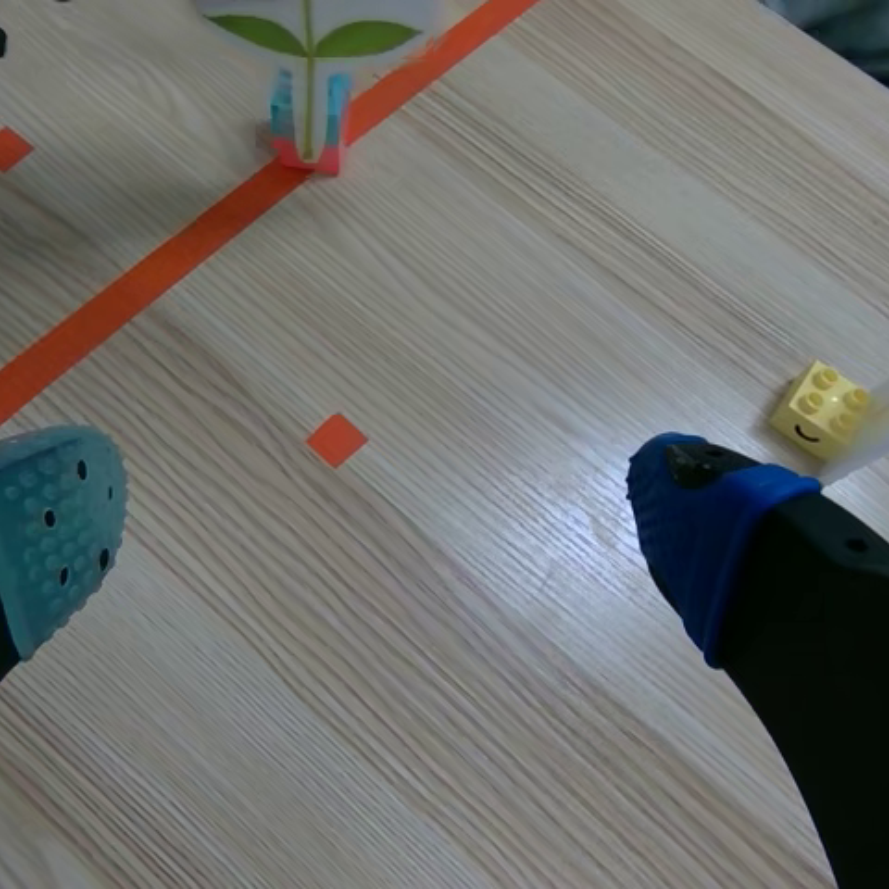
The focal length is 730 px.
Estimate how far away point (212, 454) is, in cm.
30.8
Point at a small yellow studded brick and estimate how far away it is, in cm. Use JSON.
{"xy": [823, 408], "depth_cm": 34.1}
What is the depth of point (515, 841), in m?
0.271
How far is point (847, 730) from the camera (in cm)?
7.7
